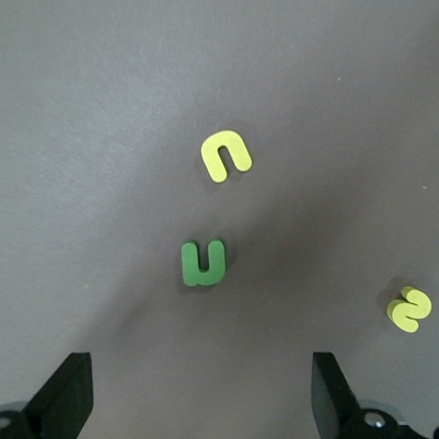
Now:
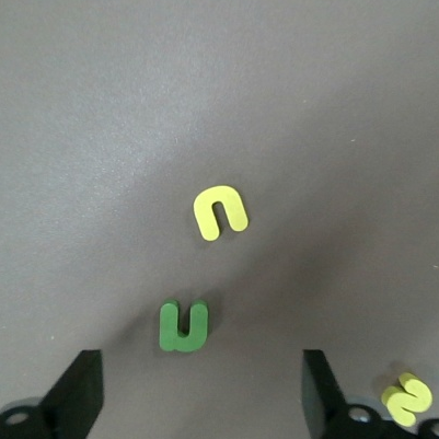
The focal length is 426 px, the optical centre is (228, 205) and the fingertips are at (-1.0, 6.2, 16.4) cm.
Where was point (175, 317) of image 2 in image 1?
[195, 255]
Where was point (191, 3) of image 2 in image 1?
out of view
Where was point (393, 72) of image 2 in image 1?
[369, 12]
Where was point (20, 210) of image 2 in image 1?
[43, 173]
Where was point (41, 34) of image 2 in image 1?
[43, 7]
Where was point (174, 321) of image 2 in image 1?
[194, 258]
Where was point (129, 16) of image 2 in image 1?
out of view
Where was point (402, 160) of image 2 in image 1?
[385, 93]
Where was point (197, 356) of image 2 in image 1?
[219, 288]
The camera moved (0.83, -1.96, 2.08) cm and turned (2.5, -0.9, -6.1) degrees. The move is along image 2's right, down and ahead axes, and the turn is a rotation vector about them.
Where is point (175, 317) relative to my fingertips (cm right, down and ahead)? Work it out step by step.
Match in image 1: (195, 255)
Lens distortion: small
Without the rotation = (195, 255) rotated by (-2.5, 0.9, 6.1) degrees = (195, 270)
Parallax in y = 270 - 317 = -47 px
Pixels from centre = 270 - 205 = 65 px
Depth = (focal length × move down - pixels from centre × move ahead) / parallax = (426 × (-1.96) - 65 × 2.08) / (-47) = (-834.96 - 135.2) / (-47) = -970.16 / (-47) = 20.6 cm
Right of the camera = (x - centre x) × depth / focal length = (175 - 228) × 20.6 / 426 = -2.6 cm
Down from the camera = (y - centre y) × depth / focal length = (317 - 205) × 20.6 / 426 = 5.4 cm
Offset = (right, down, depth) - fingertips = (-2.6, 5.4, 20.6) - (-1.0, 6.2, 16.4) = (-1.6, -0.8, 4.2) cm
Between the fingers? no
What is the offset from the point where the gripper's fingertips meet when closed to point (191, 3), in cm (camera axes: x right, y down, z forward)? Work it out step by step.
Match in image 1: out of view, so can't triangulate
Depth by eye ≈ 20.1 cm
Right of the camera = (x - centre x) × depth / focal length = (191 - 228) × 20.1 / 426 = -1.7 cm
Down from the camera = (y - centre y) × depth / focal length = (3 - 205) × 20.1 / 426 = -9.5 cm
Offset = (right, down, depth) - fingertips = (-1.7, -9.5, 20.1) - (-1.0, 6.2, 16.4) = (-0.7, -15.7, 3.7) cm
Between the fingers? no
